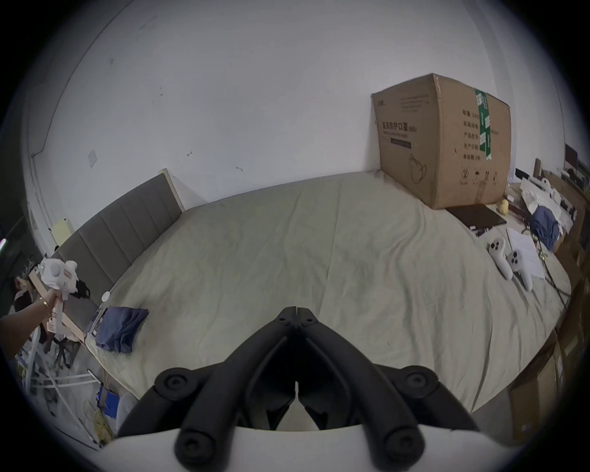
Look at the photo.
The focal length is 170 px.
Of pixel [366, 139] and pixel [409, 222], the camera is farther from pixel [366, 139].
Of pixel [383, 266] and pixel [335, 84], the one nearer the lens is pixel [383, 266].
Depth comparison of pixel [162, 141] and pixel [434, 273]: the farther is pixel [162, 141].
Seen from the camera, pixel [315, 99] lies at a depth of 81 cm.
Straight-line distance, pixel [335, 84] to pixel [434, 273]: 105 cm.
